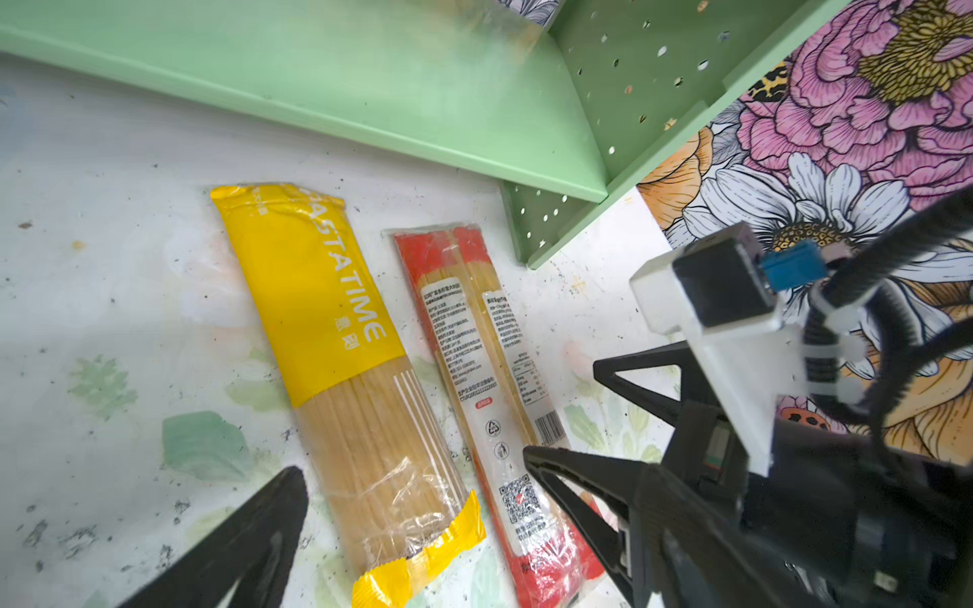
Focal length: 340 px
How far away along the pointing direction is the yellow spaghetti bag located at (366, 421) from the gripper fingertips?
=> around 0.094 metres
Is the yellow spaghetti bag located at (366, 421) positioned to the left or right of the gripper in this frame?
=> left
